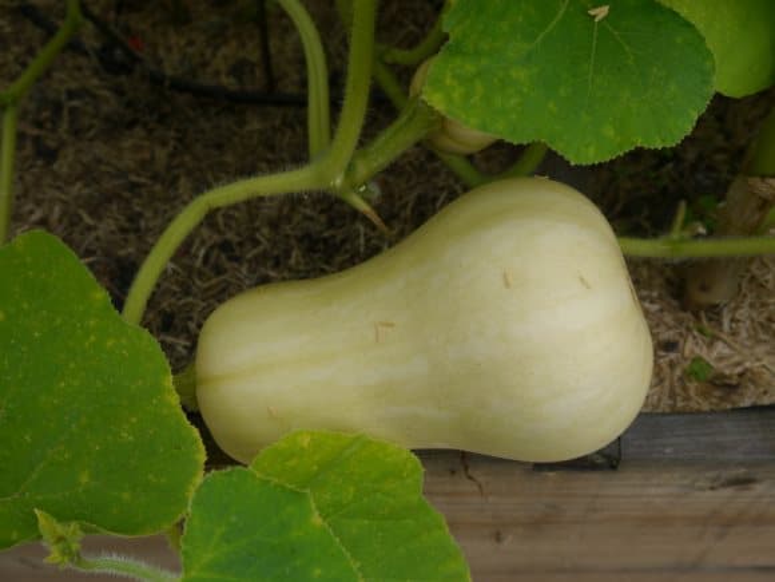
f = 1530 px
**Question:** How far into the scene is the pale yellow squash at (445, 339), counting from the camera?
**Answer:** I'd estimate 71.6 centimeters.

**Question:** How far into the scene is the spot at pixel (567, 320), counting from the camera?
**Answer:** I'd estimate 69.9 centimeters.

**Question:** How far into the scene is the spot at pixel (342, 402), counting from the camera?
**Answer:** I'd estimate 73.5 centimeters.

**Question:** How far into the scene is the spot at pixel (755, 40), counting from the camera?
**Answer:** I'd estimate 69.6 centimeters.

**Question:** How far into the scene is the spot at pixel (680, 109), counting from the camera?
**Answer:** I'd estimate 63.5 centimeters.

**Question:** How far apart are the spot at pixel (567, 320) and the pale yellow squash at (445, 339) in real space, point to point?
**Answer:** Just about 5.8 centimeters.

